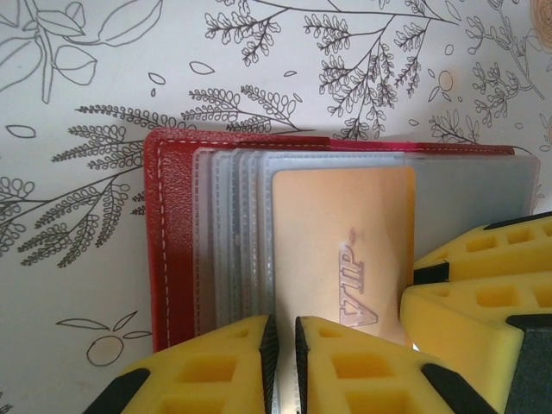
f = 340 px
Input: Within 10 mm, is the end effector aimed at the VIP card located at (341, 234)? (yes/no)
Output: No
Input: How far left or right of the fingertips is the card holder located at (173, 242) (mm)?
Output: Left: 29 mm
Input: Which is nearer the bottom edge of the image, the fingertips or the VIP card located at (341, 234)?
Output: The fingertips
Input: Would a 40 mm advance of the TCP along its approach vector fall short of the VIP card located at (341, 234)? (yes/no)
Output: No
